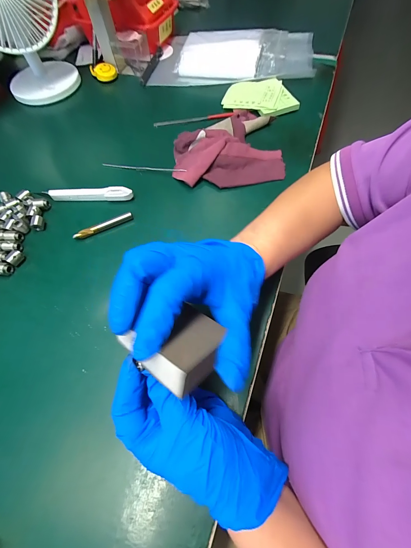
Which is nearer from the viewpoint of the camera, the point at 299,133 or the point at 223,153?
the point at 223,153

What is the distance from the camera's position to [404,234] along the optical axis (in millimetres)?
203

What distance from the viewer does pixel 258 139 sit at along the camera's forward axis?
1.352ft

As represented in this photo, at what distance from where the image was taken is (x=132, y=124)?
23.13 inches

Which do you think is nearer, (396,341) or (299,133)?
(396,341)

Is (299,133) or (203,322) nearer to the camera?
(203,322)

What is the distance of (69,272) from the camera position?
1.049 ft

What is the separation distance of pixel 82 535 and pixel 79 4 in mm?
902

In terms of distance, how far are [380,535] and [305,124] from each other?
501 millimetres

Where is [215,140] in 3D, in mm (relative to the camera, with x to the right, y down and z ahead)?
(15, -199, 374)

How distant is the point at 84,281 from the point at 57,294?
0.035m

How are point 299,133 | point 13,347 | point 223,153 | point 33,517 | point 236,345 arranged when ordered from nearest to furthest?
1. point 236,345
2. point 33,517
3. point 13,347
4. point 223,153
5. point 299,133

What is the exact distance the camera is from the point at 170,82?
50.9 centimetres

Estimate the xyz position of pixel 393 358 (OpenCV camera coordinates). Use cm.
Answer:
(12.2, 5.5, 16.3)

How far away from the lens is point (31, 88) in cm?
51.0

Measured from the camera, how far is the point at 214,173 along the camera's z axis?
373 millimetres

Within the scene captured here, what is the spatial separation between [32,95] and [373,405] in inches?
28.35

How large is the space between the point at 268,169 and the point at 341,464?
351mm

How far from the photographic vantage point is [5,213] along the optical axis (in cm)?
35.2

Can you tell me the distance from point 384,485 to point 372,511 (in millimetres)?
16

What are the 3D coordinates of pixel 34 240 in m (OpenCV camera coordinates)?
(-0.236, -0.046, 0.347)

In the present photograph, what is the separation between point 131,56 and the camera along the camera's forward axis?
550 millimetres

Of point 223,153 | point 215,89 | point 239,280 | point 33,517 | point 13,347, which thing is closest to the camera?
point 239,280
